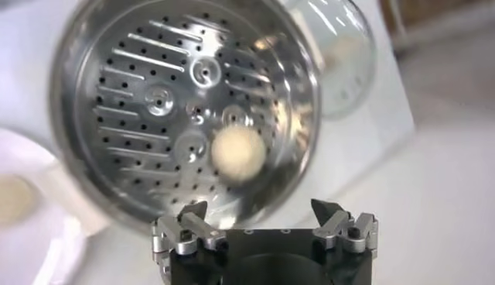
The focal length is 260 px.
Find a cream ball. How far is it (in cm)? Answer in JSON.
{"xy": [237, 152], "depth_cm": 31.9}
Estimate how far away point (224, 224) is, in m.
0.32
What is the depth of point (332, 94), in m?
0.60
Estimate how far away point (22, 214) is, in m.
0.39
